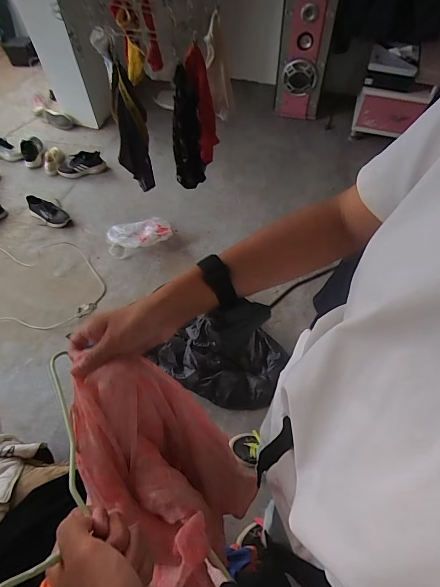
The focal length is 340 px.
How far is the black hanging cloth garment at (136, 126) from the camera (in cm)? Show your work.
Endpoints: (123, 67), (138, 183)
True size: about 33.2 cm
Apparent size = sqrt((138 - 123)^2 + (183 - 67)^2) = 117 px
Distance = focal length * true size / apparent size = 340 * 33.2 / 117 = 96.5 cm
